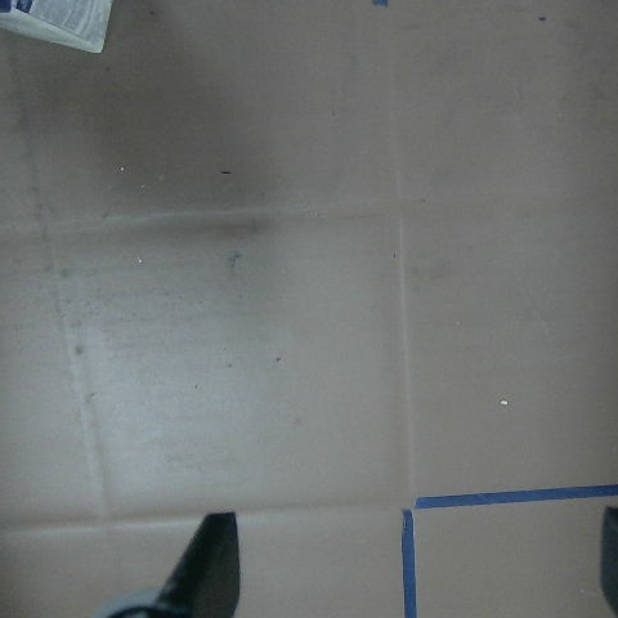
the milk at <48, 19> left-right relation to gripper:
left
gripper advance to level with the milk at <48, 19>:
200 mm
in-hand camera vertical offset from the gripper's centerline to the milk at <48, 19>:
up 201 mm
